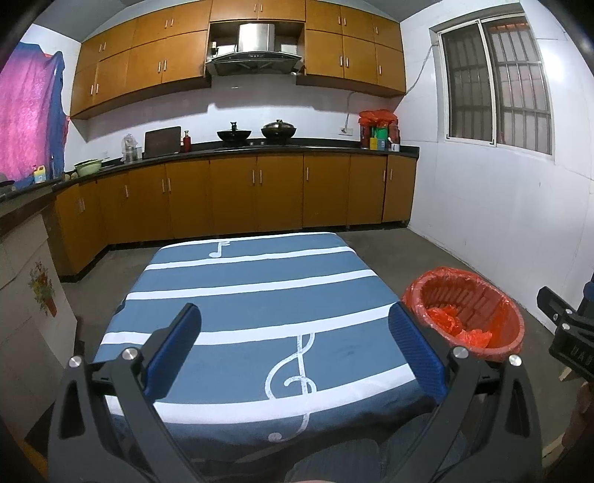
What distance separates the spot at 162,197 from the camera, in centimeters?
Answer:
Around 164.1 cm.
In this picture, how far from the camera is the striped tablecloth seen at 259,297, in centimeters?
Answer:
The camera is 41.7 cm from the striped tablecloth seen at 259,297.
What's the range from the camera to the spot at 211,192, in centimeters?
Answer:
Close to 173.1 cm.
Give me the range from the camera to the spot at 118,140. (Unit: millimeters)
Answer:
Close to 1743 mm.
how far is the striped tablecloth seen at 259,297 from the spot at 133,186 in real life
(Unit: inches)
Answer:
71.8 in
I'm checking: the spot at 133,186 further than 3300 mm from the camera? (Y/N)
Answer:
N
